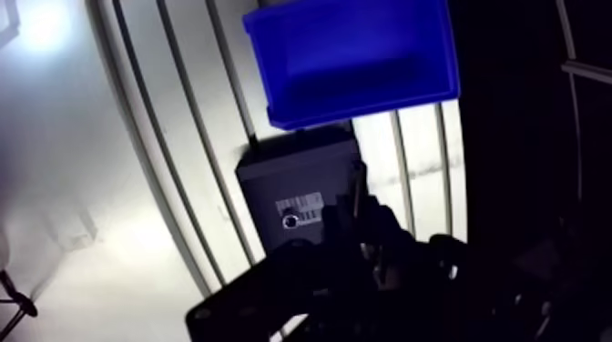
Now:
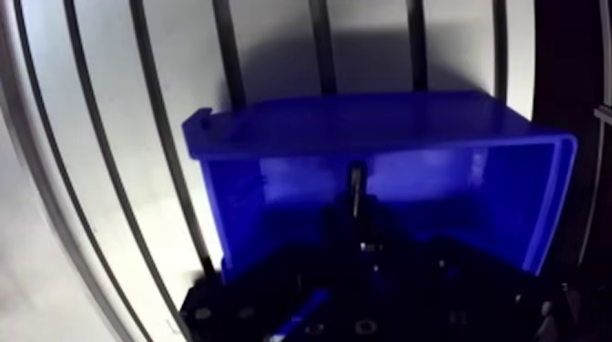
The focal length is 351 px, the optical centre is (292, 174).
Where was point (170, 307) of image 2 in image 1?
[222, 190]
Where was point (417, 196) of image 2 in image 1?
[381, 60]
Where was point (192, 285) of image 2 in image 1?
[241, 157]
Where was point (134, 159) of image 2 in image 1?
[201, 65]
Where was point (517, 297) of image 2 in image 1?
on the gripper
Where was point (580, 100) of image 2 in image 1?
[545, 59]
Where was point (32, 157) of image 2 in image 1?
[117, 82]
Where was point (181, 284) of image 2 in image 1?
[232, 160]
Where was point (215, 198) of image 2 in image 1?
[262, 61]
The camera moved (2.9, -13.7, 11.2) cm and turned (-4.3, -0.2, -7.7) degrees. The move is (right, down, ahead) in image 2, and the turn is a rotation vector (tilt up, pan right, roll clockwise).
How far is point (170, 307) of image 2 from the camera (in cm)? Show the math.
In image 1: (222, 190)
Lens distortion: too large to triangulate
Depth by eye ≈ 27.8 cm
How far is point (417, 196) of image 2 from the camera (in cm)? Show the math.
In image 1: (381, 60)
Lens distortion: too large to triangulate
Depth by eye ≈ 20.3 cm
